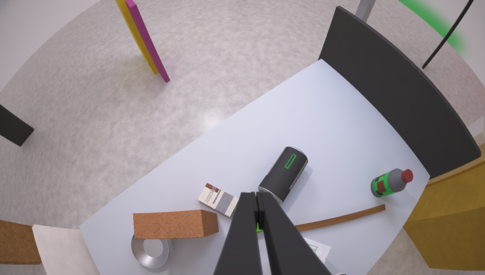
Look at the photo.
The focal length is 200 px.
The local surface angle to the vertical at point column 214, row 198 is 90 deg.
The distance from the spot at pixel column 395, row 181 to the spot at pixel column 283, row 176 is 27.0 cm.
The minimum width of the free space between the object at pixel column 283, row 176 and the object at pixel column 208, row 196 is 4.9 cm.
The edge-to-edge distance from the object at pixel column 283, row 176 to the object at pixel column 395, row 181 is 20.3 cm.
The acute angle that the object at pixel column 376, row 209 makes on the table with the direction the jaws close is 6 deg.
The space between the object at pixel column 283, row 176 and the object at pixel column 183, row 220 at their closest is 11.0 cm.
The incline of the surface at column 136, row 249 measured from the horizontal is 45 deg.
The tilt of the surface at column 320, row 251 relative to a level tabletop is 0 deg.
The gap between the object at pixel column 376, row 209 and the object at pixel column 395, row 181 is 2.2 cm.
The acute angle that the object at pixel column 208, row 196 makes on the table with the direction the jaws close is 26 deg.
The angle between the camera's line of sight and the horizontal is 66 deg.
